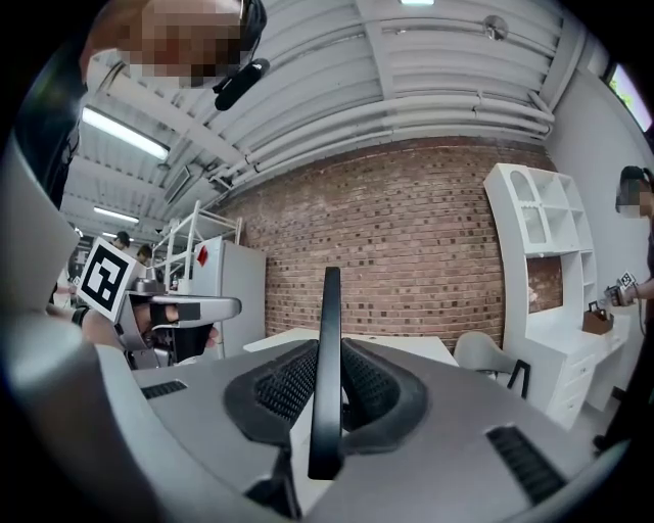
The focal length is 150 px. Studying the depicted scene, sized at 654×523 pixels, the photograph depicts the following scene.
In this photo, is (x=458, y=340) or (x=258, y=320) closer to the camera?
(x=458, y=340)

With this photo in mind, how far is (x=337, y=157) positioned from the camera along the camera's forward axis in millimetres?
1540

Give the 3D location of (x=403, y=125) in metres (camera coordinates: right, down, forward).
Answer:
(0.708, -1.331, 1.133)

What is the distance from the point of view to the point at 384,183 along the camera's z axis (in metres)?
1.31

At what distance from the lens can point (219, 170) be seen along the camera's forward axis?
66.27 inches

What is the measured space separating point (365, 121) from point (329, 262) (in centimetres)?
144.9

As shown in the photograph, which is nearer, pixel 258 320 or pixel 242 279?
pixel 242 279

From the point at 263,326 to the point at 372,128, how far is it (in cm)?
227.4

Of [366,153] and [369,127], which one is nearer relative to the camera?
[369,127]

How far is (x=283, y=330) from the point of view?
148.1 cm

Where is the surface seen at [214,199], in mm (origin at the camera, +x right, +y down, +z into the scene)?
(-1931, -1032, 2123)

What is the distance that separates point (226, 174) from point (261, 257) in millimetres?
1275

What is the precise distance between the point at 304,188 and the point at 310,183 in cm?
8.9

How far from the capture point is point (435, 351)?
74.6 cm

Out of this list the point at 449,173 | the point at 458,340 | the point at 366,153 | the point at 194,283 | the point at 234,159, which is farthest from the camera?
the point at 234,159

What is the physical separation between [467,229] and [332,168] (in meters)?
1.43

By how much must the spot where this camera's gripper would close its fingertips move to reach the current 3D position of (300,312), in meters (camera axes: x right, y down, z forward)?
(-0.276, 0.433, 1.332)

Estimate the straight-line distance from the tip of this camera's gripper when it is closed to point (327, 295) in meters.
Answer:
0.03

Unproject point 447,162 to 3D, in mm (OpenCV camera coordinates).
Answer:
(1100, -932, 1107)

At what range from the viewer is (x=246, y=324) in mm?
1287

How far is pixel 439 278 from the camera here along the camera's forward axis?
3.437 ft

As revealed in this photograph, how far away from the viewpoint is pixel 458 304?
96.5cm

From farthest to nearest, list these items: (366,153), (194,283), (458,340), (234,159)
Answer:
(234,159)
(366,153)
(194,283)
(458,340)

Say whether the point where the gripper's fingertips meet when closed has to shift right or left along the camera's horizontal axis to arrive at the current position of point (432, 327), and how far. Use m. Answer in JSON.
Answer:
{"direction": "right", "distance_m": 0.794}

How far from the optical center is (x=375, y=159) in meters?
1.37

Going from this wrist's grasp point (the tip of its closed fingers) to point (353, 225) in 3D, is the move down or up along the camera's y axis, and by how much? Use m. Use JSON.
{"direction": "up", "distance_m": 0.381}

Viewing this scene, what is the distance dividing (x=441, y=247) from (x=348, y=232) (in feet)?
2.59
